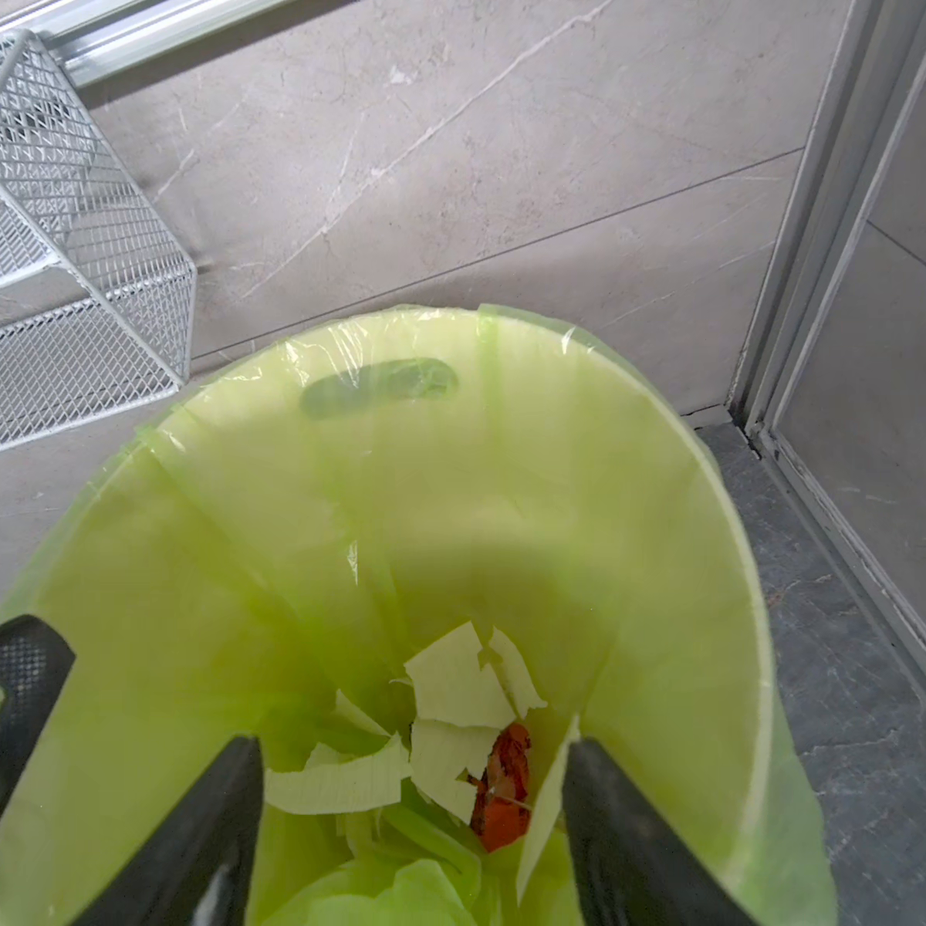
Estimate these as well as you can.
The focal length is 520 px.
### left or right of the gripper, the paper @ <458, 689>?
right

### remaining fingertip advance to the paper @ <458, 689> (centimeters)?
approximately 18.8 cm

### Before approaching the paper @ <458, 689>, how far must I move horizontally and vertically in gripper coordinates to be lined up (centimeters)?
right 2.4 cm, down 19.6 cm

